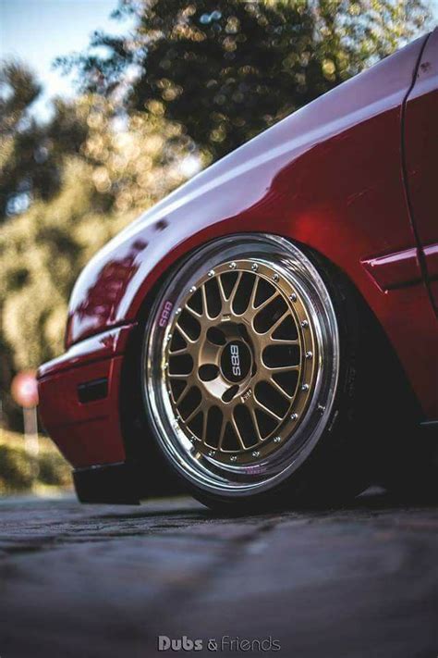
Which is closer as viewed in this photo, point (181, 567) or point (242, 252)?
point (181, 567)

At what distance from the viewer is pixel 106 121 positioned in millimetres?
9195

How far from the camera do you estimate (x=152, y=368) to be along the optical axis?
250cm

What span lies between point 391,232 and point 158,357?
880mm

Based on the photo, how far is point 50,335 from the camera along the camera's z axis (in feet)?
73.5

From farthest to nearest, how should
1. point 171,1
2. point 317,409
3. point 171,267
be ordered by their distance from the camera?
point 171,1
point 171,267
point 317,409

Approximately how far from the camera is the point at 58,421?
9.50 ft

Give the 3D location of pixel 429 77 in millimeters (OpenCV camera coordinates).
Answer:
(553, -661, 2020)

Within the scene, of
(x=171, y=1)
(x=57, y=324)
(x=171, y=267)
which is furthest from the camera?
(x=57, y=324)

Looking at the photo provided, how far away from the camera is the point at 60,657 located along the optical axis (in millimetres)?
837

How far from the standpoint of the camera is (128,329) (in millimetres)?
2578

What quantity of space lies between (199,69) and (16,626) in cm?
522

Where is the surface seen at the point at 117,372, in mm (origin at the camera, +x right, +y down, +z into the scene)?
(-342, 147, 2596)

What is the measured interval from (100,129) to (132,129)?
2.67 m

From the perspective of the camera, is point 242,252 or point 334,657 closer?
point 334,657

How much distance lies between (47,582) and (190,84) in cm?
524

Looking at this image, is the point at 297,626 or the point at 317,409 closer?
the point at 297,626

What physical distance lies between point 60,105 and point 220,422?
1845 centimetres

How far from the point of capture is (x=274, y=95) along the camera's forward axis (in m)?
5.13

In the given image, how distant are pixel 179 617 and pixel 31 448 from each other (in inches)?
662

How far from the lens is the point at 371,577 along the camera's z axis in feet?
3.43

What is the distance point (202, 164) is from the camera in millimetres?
7492

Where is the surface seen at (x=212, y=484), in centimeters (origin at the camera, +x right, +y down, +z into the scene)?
(-2, 46, 225)
